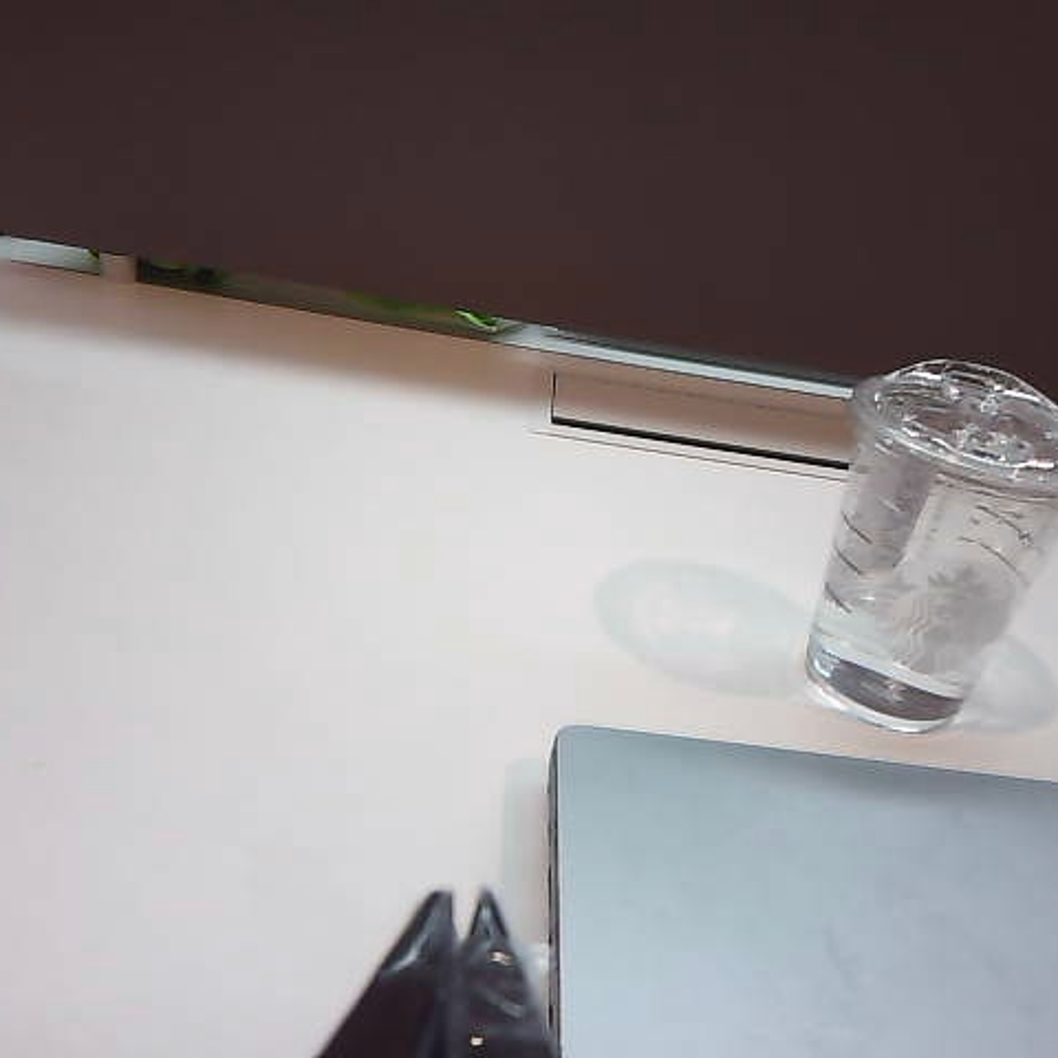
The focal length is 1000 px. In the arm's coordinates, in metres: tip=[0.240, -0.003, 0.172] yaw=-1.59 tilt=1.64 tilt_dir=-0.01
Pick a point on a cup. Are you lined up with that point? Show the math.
Cup: pixel (946, 547)
Going straight down, the gripper lands: below the picture
Offset right in the picture ≈ 0.152 m
Offset up in the picture ≈ 0.246 m
Picture right, in the arm's axes = (cos(yaw), sin(yaw)) = (cos(-1.59), sin(-1.59)) = (-0.019, -1.000)
Picture up, in the arm's axes = (-sin(yaw), cos(yaw)) = (1.000, -0.019)
Move = offset right × picture right + offset up × picture up = 0.152 × (-0.019, -1.000) + 0.246 × (1.000, -0.019) = (0.243, -0.157) m
Target = tip + move = (0.240, -0.003) + (0.243, -0.157) = (0.483, -0.160) m
Length of the move = √(0.243² + (-0.157)²) = 0.289 m
Lined up (within 0.02 m)? 0.289 ≥ 0.02, so no
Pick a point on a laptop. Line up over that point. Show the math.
Laptop: pixel (891, 907)
Going straight down, the gripper lands: below the picture
Offset right in the picture ≈ 0.125 m
Offset up in the picture ≈ 0.149 m
Picture right, in the arm's axes = (cos(yaw), sin(yaw)) = (cos(-1.59), sin(-1.59)) = (-0.019, -1.000)
Picture up, in the arm's axes = (-sin(yaw), cos(yaw)) = (1.000, -0.019)
Move = offset right × picture right + offset up × picture up = 0.125 × (-0.019, -1.000) + 0.149 × (1.000, -0.019) = (0.147, -0.128) m
Target = tip + move = (0.240, -0.003) + (0.147, -0.128) = (0.387, -0.131) m
Length of the move = √(0.147² + (-0.128)²) = 0.195 m
Lined up to begin with (within 0.02 m)? 0.195 ≥ 0.02, so no
